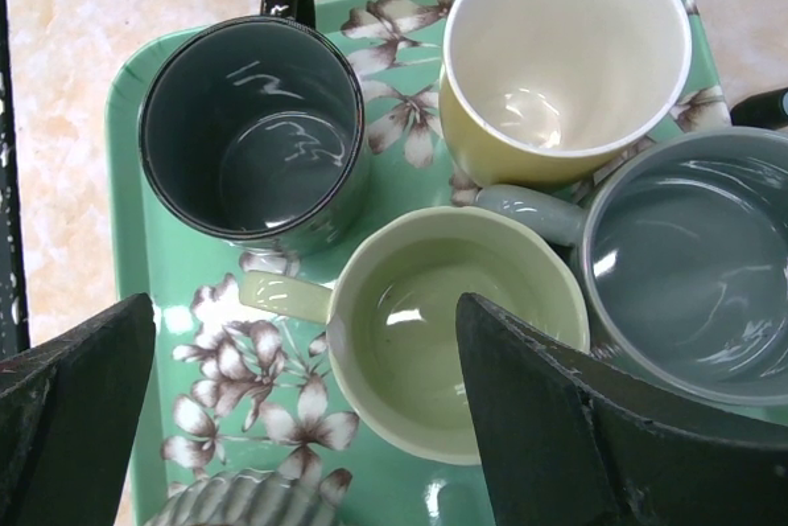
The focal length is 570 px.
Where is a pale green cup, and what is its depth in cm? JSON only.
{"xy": [449, 253], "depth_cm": 25.0}
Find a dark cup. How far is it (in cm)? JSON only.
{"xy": [255, 160], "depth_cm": 29.7}
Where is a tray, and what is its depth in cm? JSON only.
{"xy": [231, 415], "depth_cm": 28.7}
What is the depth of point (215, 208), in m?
0.281
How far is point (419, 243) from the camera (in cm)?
22.5
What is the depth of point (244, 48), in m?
0.239
